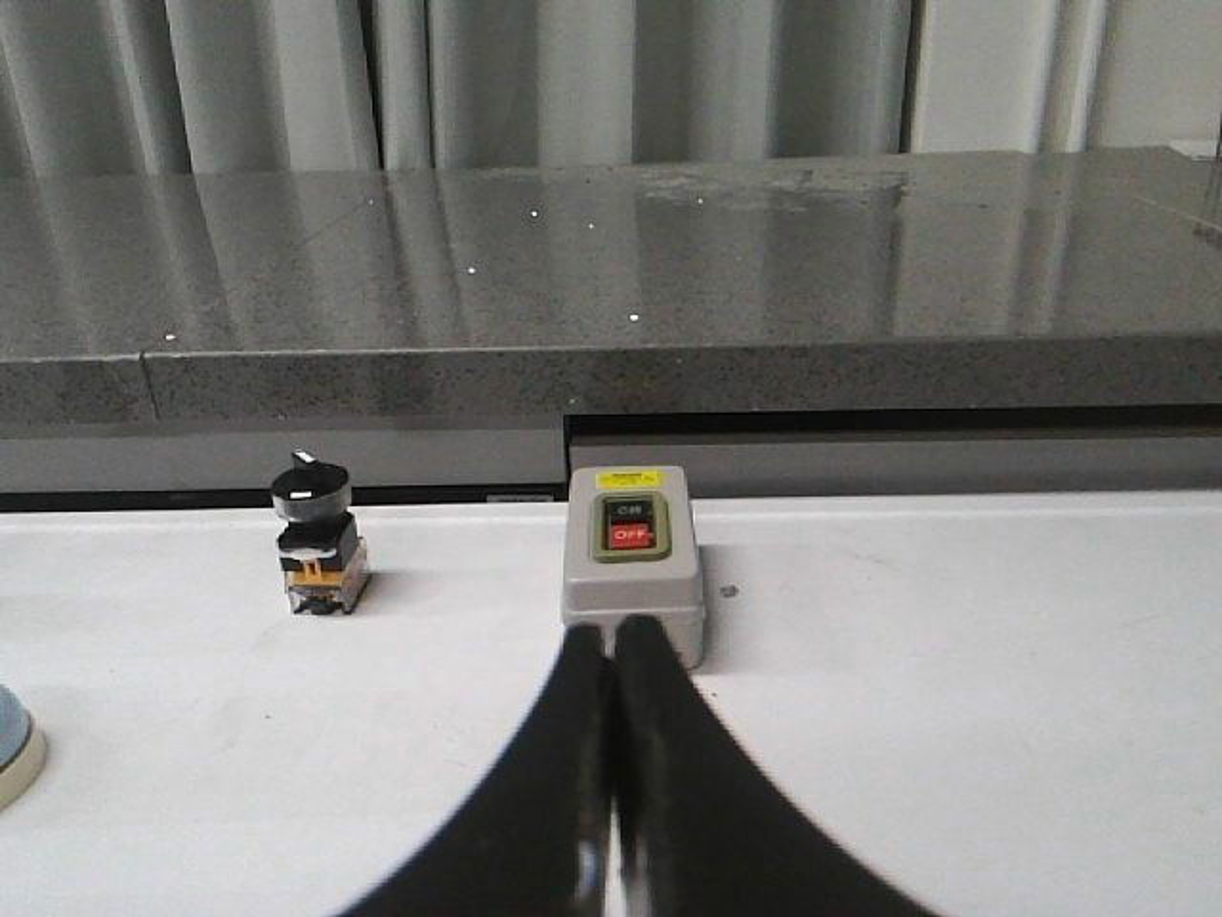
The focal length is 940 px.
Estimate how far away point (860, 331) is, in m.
0.497
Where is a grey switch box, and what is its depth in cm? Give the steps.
Pixel: (631, 539)
Edges: (566, 560), (699, 568)
Span in pixels = √((699 - 566)² + (568 - 560)²) = 133 px
Physical span ≈ 5.6 cm
Depth = focal length × physical span / span in pixels = 940 × 5.6 / 133 = 39.6 cm
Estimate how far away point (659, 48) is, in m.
1.048
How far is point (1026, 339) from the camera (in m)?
0.479
